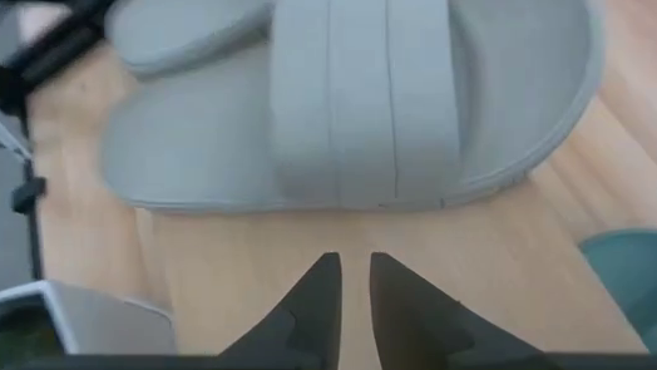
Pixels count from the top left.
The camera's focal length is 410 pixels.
Is the wide ribbed strap at (x=356, y=93) in excess of 0.2 m from the lens? Return a boolean.
=> False
please estimate depth for the point at (x=352, y=163)
Reply in plain English.
=> Around 0.164 m.
As seen in the photo, which lies farther from the camera: the point at (x=608, y=159) or the point at (x=408, y=261)? Reply in plain English.
=> The point at (x=608, y=159), it's more distant.
What's the camera's distance to the point at (x=297, y=166)? Reply in plain English.
=> The point at (x=297, y=166) sits about 0.167 m away.
How far is the wide ribbed strap at (x=356, y=93) away from the point at (x=342, y=21)? Reply in plain English.
=> About 0.031 m apart.
Not the pixel distance, the real one: how far is the point at (x=608, y=159) from the point at (x=429, y=5)? Reply in plain English.
=> About 0.223 m.
i need the depth for the point at (x=429, y=5)
Reply in plain English.
=> Its depth is about 0.157 m.
What depth does the camera see the point at (x=342, y=21) at? Reply in plain English.
=> I'd say 0.160 m.
